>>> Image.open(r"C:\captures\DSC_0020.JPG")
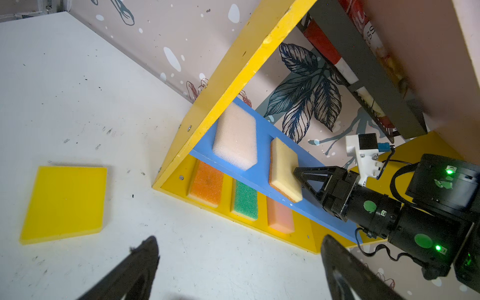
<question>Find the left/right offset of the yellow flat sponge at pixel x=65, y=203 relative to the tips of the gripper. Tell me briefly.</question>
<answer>Roughly 22.6 centimetres to the left.</answer>
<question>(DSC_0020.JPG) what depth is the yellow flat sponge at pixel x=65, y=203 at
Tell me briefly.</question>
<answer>22.1 centimetres.</answer>
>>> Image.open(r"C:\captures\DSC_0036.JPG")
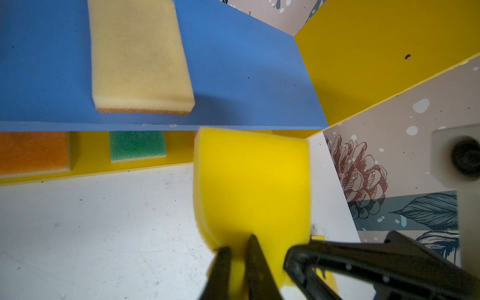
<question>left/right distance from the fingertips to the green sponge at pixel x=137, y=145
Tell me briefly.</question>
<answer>Something like 13.9 centimetres to the left.</answer>
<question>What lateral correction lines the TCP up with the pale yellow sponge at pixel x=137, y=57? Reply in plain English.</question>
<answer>For the pale yellow sponge at pixel x=137, y=57: 8.0 centimetres to the left.</answer>
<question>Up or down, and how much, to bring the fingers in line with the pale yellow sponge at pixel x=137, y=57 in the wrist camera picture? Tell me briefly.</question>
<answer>8.7 centimetres up.</answer>
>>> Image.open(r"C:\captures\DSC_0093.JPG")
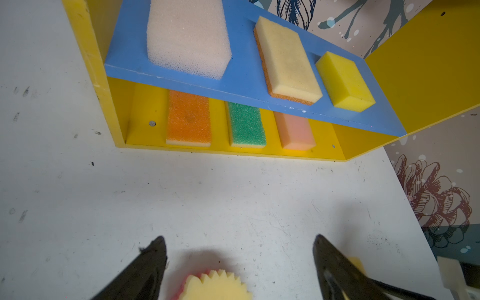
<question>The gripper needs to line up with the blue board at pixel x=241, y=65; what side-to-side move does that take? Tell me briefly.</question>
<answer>Close to 0.6 centimetres to the right.</answer>
